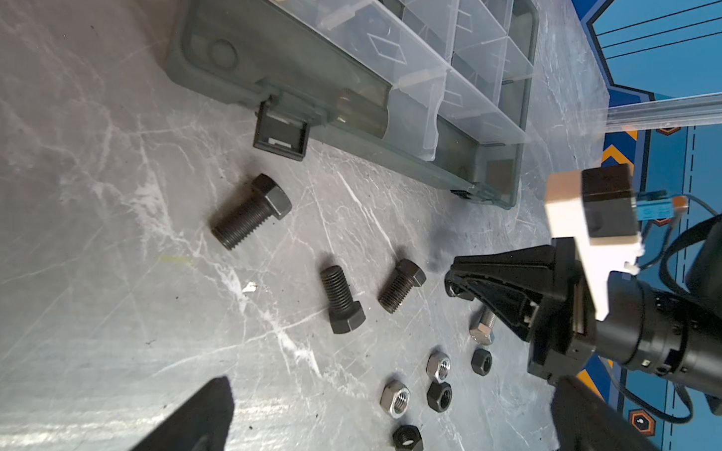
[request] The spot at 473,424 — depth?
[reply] 0.400 m
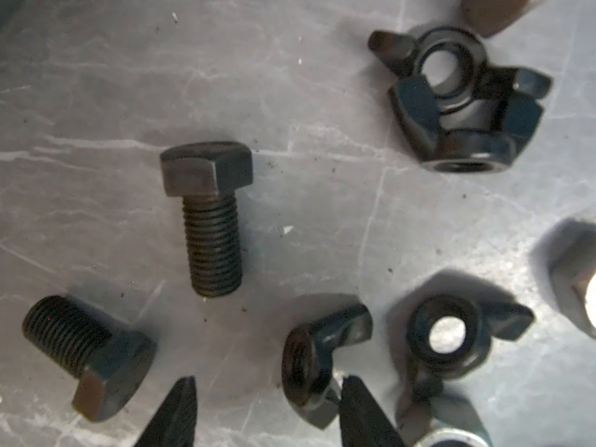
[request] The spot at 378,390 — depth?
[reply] 0.119 m
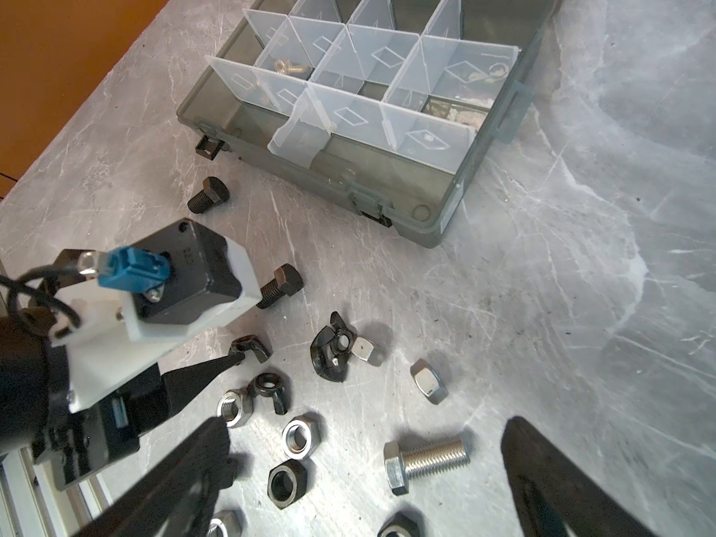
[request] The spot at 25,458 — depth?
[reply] 0.310 m
